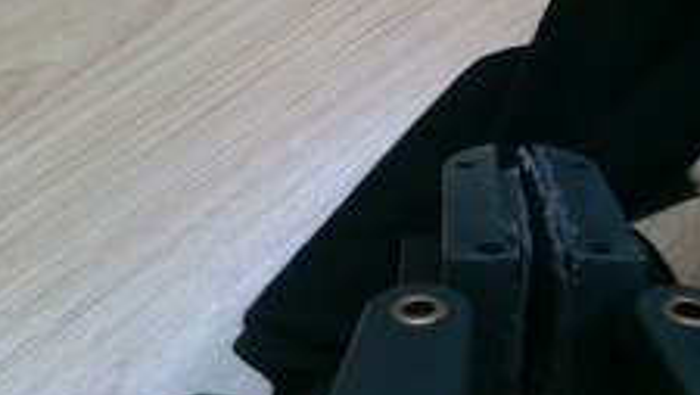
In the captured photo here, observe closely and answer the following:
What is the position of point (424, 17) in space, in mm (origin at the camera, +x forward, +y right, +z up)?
(224, 25, 61)

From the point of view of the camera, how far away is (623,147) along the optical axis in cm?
9.8

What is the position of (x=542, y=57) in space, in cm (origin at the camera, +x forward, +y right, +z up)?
(10.1, 3.0, 2.2)

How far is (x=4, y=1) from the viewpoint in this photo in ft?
0.723

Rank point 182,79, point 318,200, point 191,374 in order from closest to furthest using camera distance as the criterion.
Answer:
point 191,374
point 318,200
point 182,79

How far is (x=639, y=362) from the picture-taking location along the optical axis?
0.218 feet

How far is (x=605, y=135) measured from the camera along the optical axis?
0.099 m

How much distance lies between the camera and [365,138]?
194mm

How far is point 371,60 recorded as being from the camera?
0.212m

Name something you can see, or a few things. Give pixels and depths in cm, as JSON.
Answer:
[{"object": "black sock", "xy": [651, 23], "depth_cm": 9.1}]

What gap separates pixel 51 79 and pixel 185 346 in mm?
93

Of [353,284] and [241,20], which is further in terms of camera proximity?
[241,20]

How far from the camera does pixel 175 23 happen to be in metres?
0.218

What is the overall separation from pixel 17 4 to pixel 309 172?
0.109 metres

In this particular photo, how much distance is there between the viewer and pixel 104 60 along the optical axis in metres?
0.208

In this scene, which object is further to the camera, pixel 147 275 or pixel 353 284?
pixel 147 275

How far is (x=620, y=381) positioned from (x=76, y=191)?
148 mm
